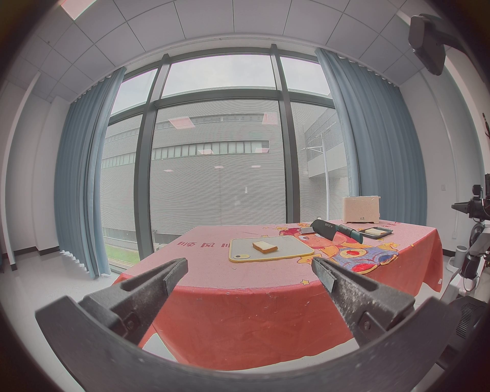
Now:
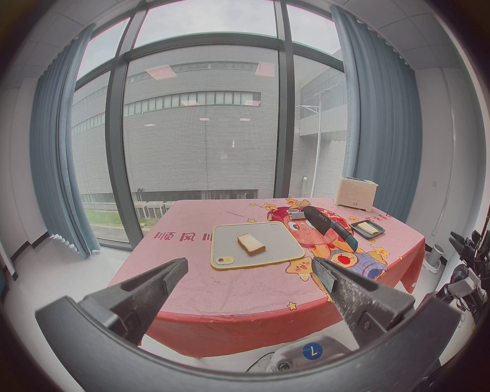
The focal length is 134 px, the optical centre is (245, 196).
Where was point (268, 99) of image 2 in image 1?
[275, 145]
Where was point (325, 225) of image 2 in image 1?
[332, 231]
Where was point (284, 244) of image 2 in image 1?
[295, 247]
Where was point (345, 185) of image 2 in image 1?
[349, 202]
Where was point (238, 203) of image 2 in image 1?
[253, 227]
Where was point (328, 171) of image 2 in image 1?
[336, 199]
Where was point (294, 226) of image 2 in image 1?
[304, 237]
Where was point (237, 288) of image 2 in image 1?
[253, 272]
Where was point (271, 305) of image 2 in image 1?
[285, 281]
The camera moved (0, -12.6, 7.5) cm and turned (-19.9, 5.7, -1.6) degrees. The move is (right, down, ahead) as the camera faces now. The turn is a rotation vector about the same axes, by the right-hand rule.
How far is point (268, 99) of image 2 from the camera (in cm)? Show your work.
Match in image 1: (275, 145)
Lens distortion: too large to triangulate
Depth by eye ≈ 91.2 cm
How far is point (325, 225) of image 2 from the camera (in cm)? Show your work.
Match in image 1: (332, 231)
Lens distortion: too large to triangulate
Depth by eye ≈ 41.8 cm
